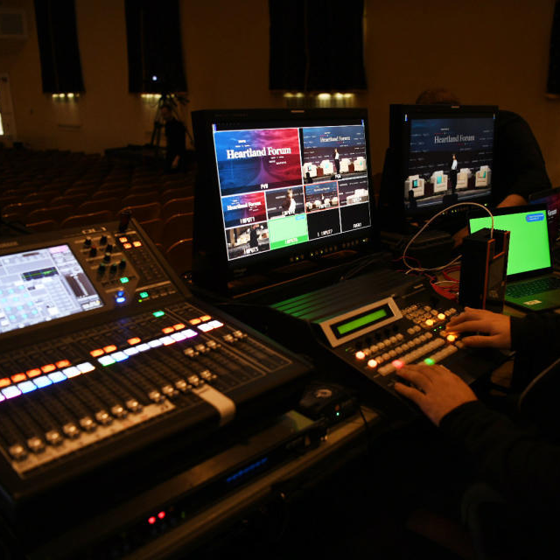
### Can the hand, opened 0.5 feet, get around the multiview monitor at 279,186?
no

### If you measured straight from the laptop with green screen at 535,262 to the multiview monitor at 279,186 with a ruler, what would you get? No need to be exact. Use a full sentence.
Going straight from the laptop with green screen at 535,262 to the multiview monitor at 279,186 covers 3 feet.

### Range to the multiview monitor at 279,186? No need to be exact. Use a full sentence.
The multiview monitor at 279,186 is at a depth of 5 feet.

